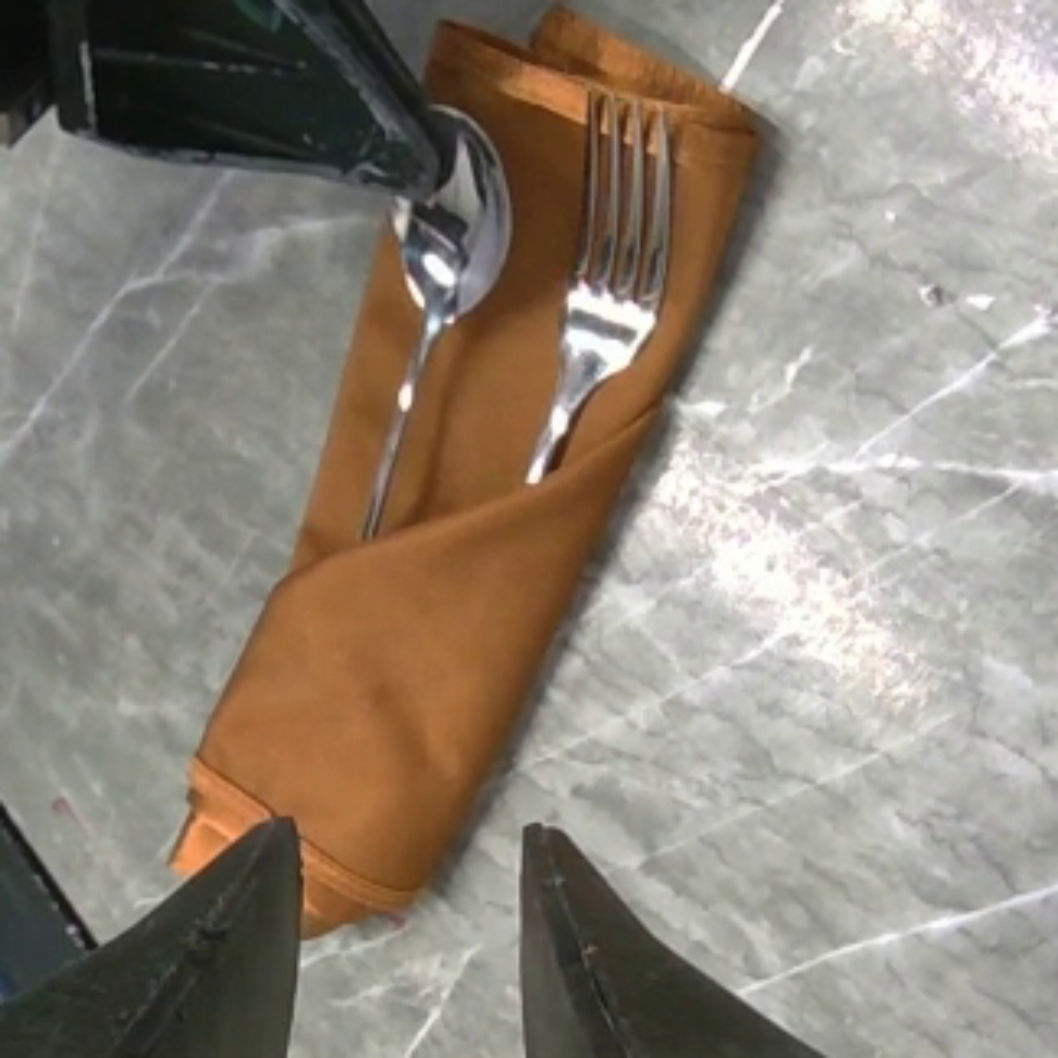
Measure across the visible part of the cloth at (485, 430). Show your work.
Physical size ≈ 25.1 cm
Edge pixels: (317, 931), (617, 40)
Size in the image = √((617 − 317)² + (931 − 40)²) = 940 px
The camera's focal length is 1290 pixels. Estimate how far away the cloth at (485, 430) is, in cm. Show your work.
Distance = focal length × physical size / size in the image = 1290 × 25.1 / 940 = 34.4 cm
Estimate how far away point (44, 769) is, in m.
0.507
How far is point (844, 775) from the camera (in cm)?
29.9
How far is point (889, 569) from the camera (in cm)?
28.5
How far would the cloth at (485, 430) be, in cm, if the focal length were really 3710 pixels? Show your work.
Distance = focal length × physical size / size in the image = 3710 × 25.1 / 940 = 99.1 cm
